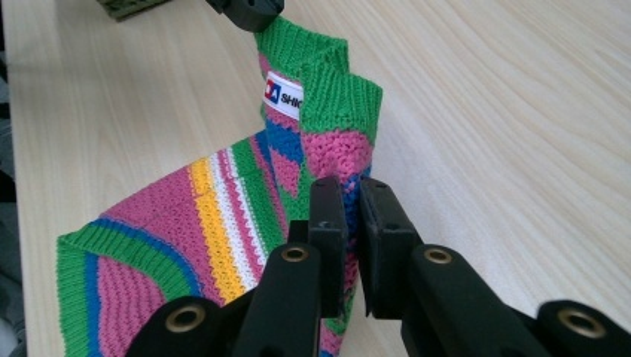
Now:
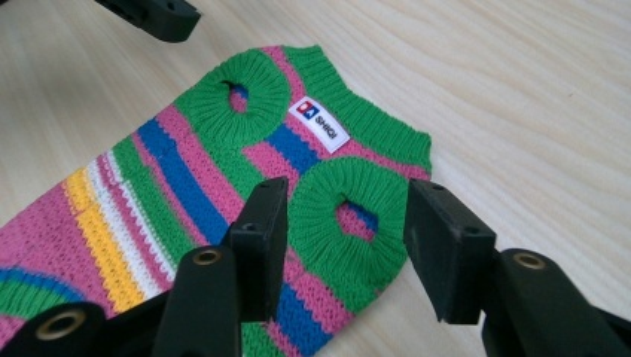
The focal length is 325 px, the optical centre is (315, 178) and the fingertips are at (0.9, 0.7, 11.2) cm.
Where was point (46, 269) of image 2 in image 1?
[166, 237]
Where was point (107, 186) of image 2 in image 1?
[225, 179]
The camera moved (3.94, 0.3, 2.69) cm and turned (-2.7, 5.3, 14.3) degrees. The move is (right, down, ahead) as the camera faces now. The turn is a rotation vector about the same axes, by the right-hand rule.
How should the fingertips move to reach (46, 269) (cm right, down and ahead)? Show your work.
Match in image 1: (166, 237)
Lens distortion: small
Corrected for the turn = (166, 237) rotated by (2.7, -5.3, -14.3) degrees = (148, 264)
Parallax in x = 148 − 46 = 102 px
Pixels from centre = 148 − 315 = -167 px
Depth = (focal length × move right − pixels from centre × move ahead) ÷ parallax = (325 × 3.94 − (-167) × 2.69) ÷ 102 = (1280.5 − (-449.23)) ÷ 102 = 1729.73 ÷ 102 = 17.0 cm
Right of the camera ≈ -14.2 cm
Down from the camera ≈ 4.9 cm
Offset = (right, down, depth) − fingertips = (-14.2, 4.9, 17.0) − (0.9, 0.7, 11.2) = (-15.1, 4.2, 5.8) cm
Is that point where the fingertips would close? no
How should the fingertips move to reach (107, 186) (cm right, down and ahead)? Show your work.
Match in image 1: (225, 179)
Lens distortion: small
Corrected for the turn = (225, 179) rotated by (2.7, -5.3, -14.3) degrees = (193, 190)
Parallax in x = 193 − 107 = 86 px
Pixels from centre = 193 − 315 = -122 px
Depth = (focal length × move right − pixels from centre × move ahead) ÷ parallax = (325 × 3.94 − (-122) × 2.69) ÷ 86 = (1280.5 − (-328.18)) ÷ 86 = 1608.68 ÷ 86 = 18.7 cm
Right of the camera = (x − centre x) × depth ÷ focal length = (107 − 315) × 18.7 ÷ 325 = -12.0 cm
Down from the camera = (y − centre y) × depth ÷ focal length = (186 − 178) × 18.7 ÷ 325 = 0.5 cm
Offset = (right, down, depth) − fingertips = (-12.0, 0.5, 18.7) − (0.9, 0.7, 11.2) = (-12.9, -0.2, 7.5) cm
Is that point where the fingertips would close? no
